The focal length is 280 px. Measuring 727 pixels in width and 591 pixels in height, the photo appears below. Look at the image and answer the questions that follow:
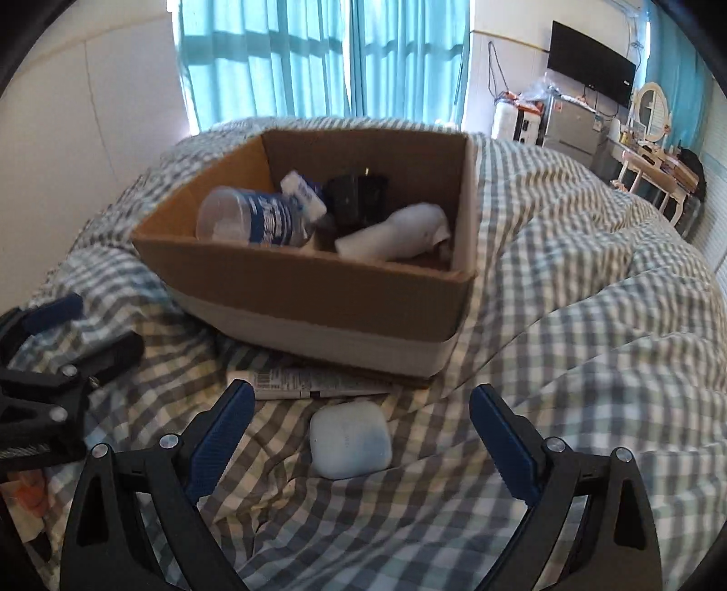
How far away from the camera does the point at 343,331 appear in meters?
0.141

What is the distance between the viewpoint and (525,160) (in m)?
0.362

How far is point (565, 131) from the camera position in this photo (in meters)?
1.162

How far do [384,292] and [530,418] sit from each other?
10.9 centimetres

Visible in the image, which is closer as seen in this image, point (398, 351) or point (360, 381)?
point (398, 351)

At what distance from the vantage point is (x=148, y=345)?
159 mm

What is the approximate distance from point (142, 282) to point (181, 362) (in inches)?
3.15

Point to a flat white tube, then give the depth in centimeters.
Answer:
(314, 384), 18.3 centimeters

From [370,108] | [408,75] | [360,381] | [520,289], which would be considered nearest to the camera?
[360,381]

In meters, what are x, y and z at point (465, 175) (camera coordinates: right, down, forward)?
(0.080, -0.102, 0.193)

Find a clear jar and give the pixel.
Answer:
[255,218]

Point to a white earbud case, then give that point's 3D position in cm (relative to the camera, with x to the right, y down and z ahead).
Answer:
(350, 439), at (-0.8, 7.8, 15.1)

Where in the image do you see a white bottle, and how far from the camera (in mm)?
(395, 232), 227 mm

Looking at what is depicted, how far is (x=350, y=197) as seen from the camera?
0.711 ft

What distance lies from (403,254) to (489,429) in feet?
0.565

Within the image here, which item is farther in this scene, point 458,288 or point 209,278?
point 209,278

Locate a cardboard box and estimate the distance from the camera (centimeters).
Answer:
(318, 291), 12.1 centimeters

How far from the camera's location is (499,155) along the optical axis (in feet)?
1.252

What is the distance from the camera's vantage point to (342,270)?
107 millimetres

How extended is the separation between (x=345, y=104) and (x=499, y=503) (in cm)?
239.9

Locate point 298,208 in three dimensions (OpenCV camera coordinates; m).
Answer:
(-0.054, -0.081, 0.220)

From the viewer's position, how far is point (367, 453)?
146 millimetres
